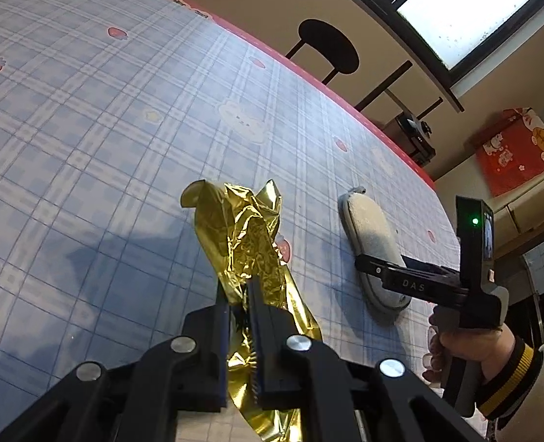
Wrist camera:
> What is the depth value of the checked tablecloth at pixel 51,134? Round it. Tell me briefly.
It's roughly 7 inches from the lens.
> Estimate the distance between the camera and the spot at 394,133. Round it. Tell me briefly.
Roughly 51 inches.
> Kindly provide the distance between the spot at 309,352 and the checked tablecloth at pixel 51,134. Round it. Tell me briefly.
Just about 9 inches.
